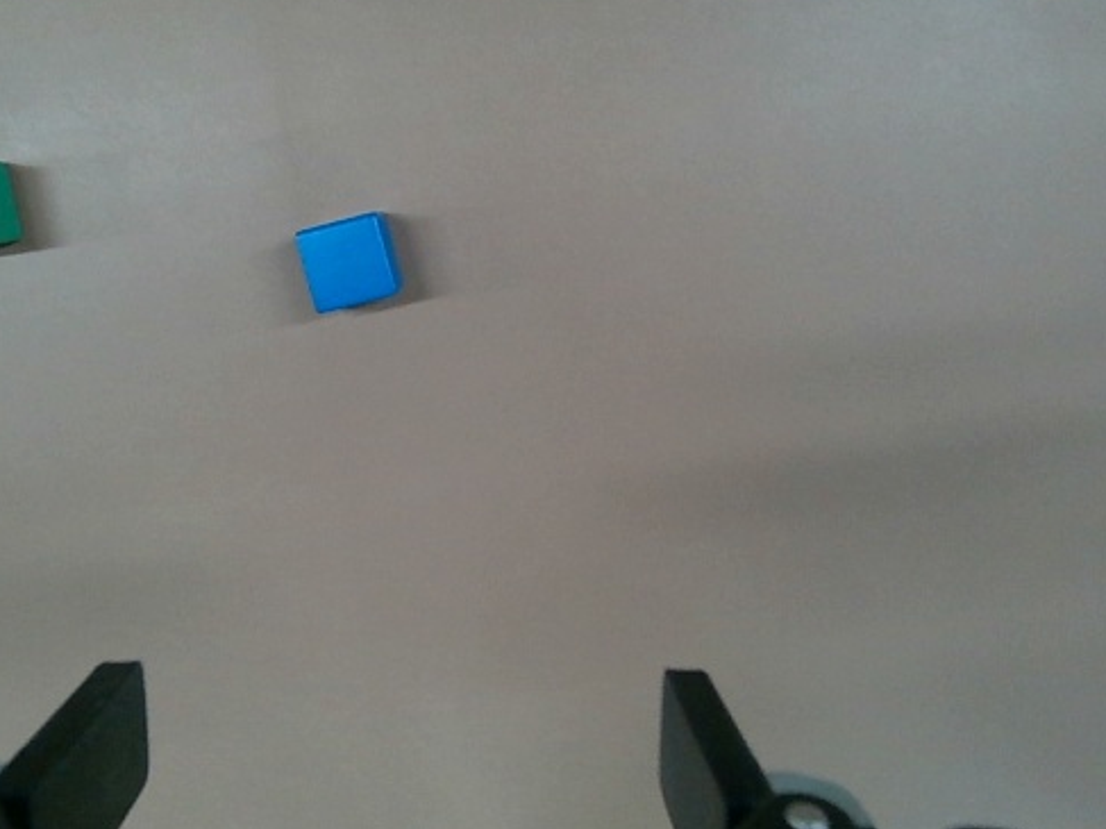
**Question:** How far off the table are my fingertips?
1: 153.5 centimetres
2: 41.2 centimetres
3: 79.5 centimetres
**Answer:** 2

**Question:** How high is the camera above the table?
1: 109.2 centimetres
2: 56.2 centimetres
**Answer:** 2

